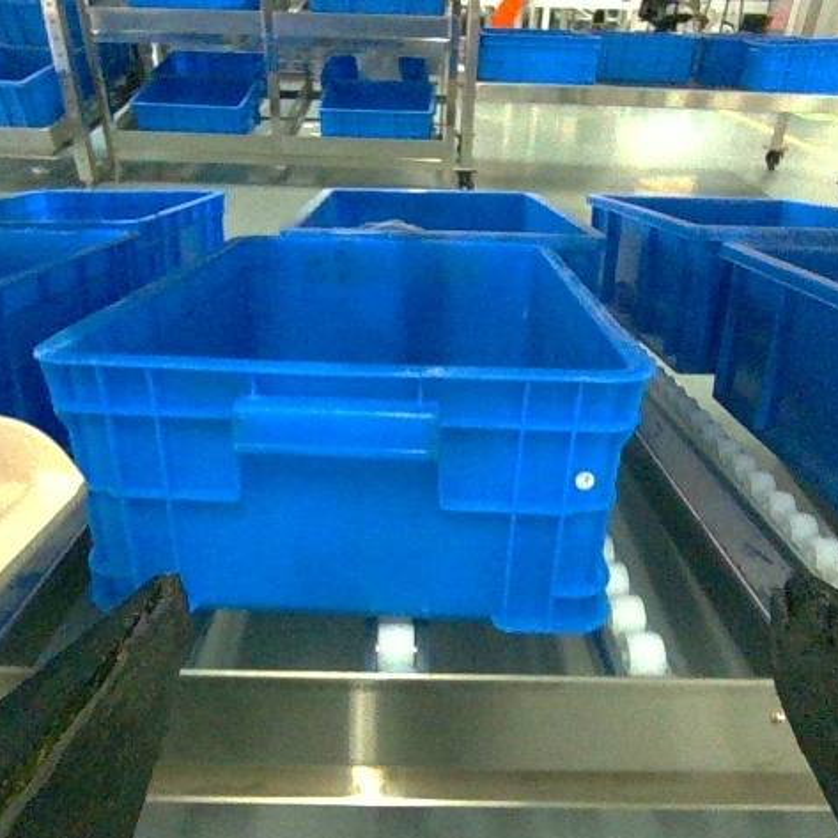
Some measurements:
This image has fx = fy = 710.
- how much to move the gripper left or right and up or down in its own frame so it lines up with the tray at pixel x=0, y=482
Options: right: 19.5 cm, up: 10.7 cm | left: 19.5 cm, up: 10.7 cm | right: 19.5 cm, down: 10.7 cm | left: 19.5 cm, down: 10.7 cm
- left: 19.5 cm, down: 10.7 cm
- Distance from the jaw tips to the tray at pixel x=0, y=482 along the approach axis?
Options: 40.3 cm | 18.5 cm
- 18.5 cm
